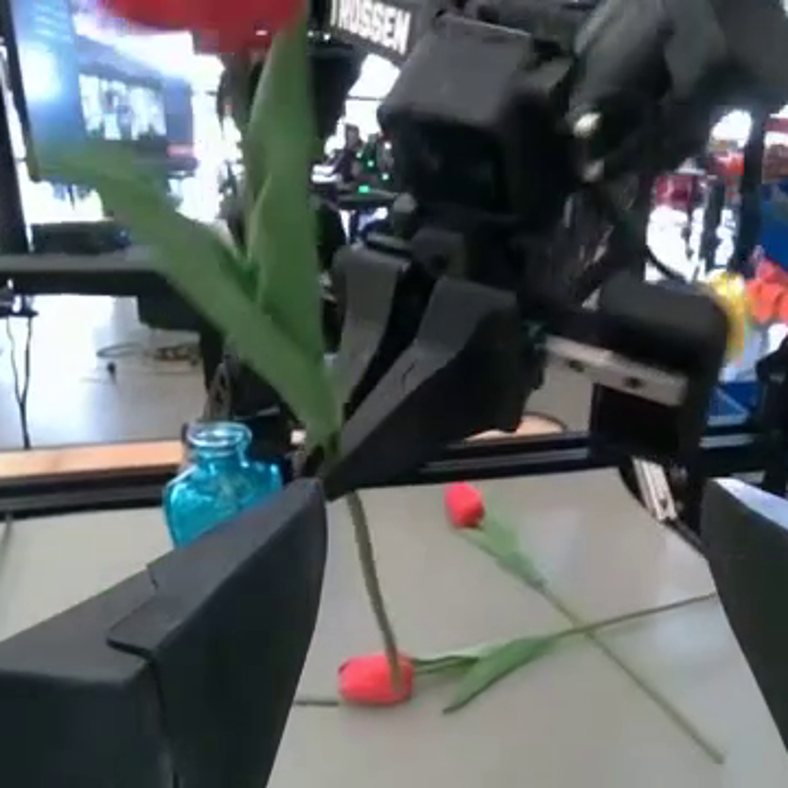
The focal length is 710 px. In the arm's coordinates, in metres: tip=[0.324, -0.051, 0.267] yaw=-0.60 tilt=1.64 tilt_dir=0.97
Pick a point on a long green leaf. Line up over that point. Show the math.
Long green leaf: at (522, 649)
Where the gripper would land: below the picture
Offset right in the picture ~ 0.037 m
Offset up in the picture ~ 0.327 m
Picture right, in the arm's axes = (cos(yaw), sin(yaw)) = (cos(-0.60), sin(-0.60)) = (0.825, -0.565)
Picture up, in the arm's axes = (-sin(yaw), cos(yaw)) = (0.565, 0.825)
Move = offset right * picture right + offset up * picture up = 0.037 * (0.825, -0.565) + 0.327 * (0.565, 0.825) = (0.215, 0.249) m
Target = tip + move = (0.324, -0.051) + (0.215, 0.249) = (0.539, 0.198) m
Distance to move = sqrt(0.215**2 + 0.249**2) = 0.329 m
Already lined up (within 0.02 m)? 0.329 >= 0.02, so no
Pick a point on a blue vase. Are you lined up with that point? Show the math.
Blue vase: at (224, 480)
Where the gripper would land: below the picture
Offset right in the picture ~ -0.178 m
Offset up in the picture ~ 0.380 m
Picture right, in the arm's axes = (cos(yaw), sin(yaw)) = (cos(-0.60), sin(-0.60)) = (0.825, -0.565)
Picture up, in the arm's axes = (-sin(yaw), cos(yaw)) = (0.565, 0.825)
Move = offset right * picture right + offset up * picture up = -0.178 * (0.825, -0.565) + 0.380 * (0.565, 0.825) = (0.068, 0.414) m
Target = tip + move = (0.324, -0.051) + (0.068, 0.414) = (0.392, 0.363) m
Distance to move = sqrt(0.068**2 + 0.414**2) = 0.420 m
Lined up (within 0.02 m)? 0.420 >= 0.02, so no
